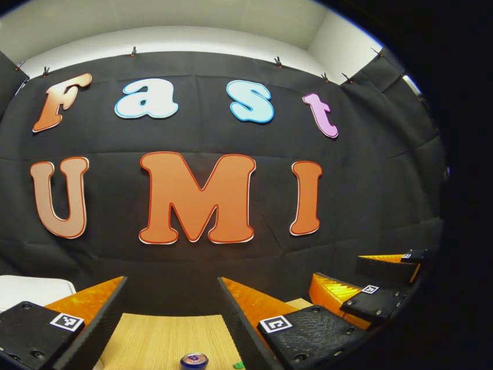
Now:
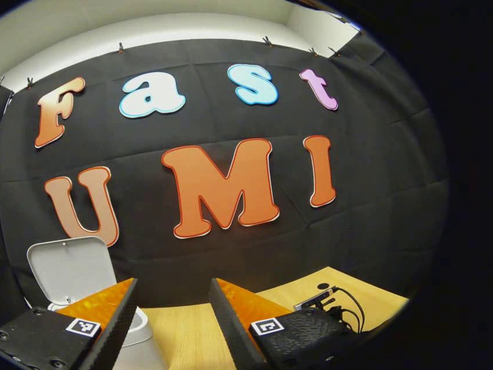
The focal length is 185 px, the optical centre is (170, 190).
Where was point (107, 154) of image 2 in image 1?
[92, 148]
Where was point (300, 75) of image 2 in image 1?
[303, 99]
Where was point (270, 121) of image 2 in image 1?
[260, 140]
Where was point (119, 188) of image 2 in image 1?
[95, 182]
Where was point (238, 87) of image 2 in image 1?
[233, 102]
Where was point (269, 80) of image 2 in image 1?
[268, 99]
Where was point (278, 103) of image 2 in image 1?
[272, 123]
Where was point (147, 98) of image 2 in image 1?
[142, 102]
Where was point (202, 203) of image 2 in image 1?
[172, 211]
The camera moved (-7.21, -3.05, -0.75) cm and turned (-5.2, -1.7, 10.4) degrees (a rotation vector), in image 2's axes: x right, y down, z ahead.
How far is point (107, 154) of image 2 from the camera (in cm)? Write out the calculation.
In image 1: (92, 148)
Lens distortion: too large to triangulate
Depth: about 62.9 cm
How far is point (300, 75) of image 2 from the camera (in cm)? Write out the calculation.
In image 1: (303, 99)
Lens distortion: too large to triangulate
Depth: about 56.0 cm
